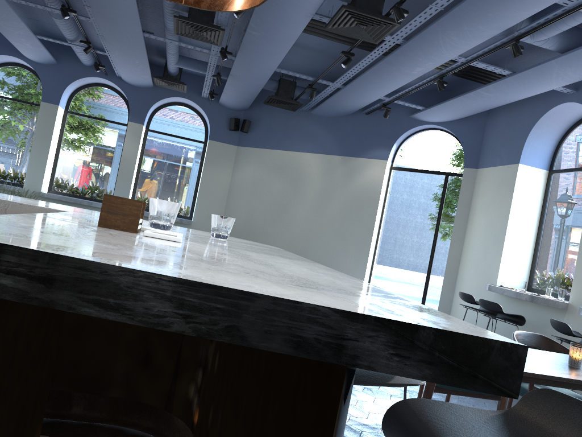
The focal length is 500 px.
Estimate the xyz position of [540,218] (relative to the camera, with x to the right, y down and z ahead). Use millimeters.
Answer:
(3433, -4, 6944)

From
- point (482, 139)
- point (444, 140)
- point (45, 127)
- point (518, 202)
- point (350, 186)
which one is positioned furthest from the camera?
point (45, 127)

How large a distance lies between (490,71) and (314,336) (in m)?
6.90

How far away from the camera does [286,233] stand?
950 centimetres

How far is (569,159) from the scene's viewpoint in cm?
664

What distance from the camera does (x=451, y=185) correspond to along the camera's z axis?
26.9 ft

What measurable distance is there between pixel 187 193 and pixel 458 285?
583 centimetres

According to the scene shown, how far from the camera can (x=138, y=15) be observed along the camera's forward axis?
247 inches

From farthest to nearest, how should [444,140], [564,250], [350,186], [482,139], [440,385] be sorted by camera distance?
1. [350,186]
2. [444,140]
3. [482,139]
4. [564,250]
5. [440,385]

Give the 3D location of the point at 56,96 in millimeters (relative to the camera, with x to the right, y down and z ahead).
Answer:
(-4474, -2326, 9617)

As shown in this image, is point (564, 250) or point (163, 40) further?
point (163, 40)

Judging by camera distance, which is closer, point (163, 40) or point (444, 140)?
point (163, 40)

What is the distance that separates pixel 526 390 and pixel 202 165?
8.43m

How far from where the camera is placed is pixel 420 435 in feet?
3.54

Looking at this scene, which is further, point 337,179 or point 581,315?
point 337,179

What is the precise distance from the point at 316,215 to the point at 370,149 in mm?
1520

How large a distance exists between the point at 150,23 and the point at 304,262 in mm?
7159

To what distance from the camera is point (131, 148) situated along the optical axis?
9.93m

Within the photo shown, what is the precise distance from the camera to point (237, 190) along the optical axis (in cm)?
1023

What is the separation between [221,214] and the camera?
33.9 ft

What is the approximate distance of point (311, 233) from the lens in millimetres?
9215

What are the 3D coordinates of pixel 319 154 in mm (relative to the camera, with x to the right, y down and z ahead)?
(521, -1184, 9333)

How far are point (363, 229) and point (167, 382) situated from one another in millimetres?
6365
